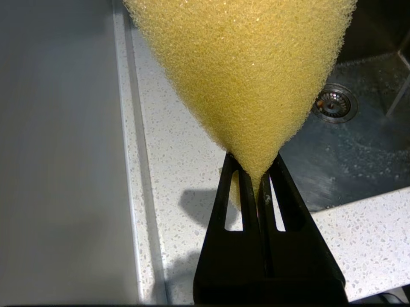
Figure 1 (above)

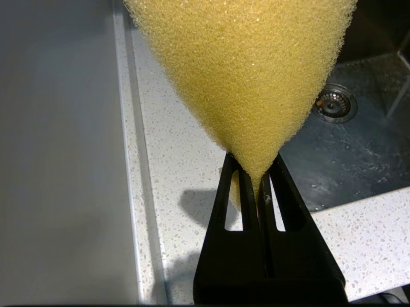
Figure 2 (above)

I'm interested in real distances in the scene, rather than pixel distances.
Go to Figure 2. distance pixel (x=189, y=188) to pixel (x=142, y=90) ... 17.7 cm.
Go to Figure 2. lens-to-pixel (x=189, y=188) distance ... 35.1 cm.
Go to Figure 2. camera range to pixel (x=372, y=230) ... 30.0 cm.
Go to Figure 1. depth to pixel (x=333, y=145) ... 59.5 cm.
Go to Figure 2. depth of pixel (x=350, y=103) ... 64.2 cm.
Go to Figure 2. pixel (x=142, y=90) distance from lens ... 43.1 cm.
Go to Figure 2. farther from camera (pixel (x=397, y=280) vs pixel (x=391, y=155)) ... Pixel (x=391, y=155).
